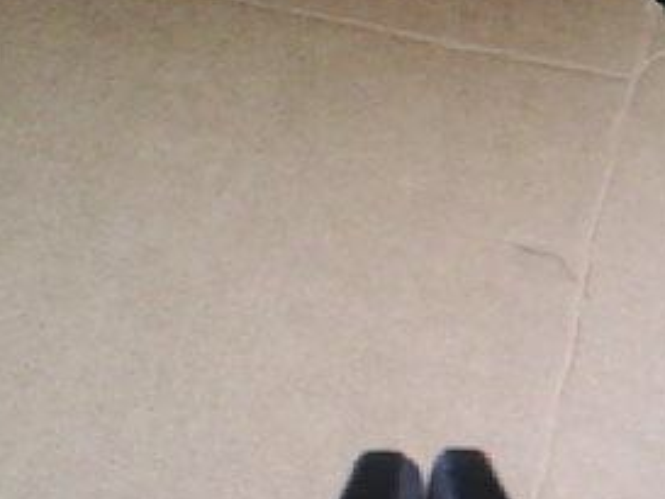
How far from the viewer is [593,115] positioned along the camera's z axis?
285mm

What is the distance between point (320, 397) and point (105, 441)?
0.147ft

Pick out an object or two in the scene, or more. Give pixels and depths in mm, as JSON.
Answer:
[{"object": "flat lid", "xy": [69, 254], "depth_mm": 274}]

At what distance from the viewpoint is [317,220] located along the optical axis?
0.275 meters

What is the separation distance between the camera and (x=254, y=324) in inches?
10.35

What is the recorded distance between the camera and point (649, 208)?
271 mm

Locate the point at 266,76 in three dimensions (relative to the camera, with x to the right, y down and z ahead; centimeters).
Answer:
(-1.6, -4.3, 29.6)

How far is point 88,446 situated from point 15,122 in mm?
86

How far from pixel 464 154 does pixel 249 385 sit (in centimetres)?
7.5

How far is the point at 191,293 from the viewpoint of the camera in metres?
0.268

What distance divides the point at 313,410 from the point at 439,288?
0.039 m

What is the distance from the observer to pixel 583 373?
0.828ft

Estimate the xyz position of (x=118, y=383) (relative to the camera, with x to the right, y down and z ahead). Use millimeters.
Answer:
(-45, 28, 258)

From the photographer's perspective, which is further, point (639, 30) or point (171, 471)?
point (639, 30)

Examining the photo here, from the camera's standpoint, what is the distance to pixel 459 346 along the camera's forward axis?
0.257 meters

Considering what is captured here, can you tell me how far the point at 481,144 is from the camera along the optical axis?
28.2 cm
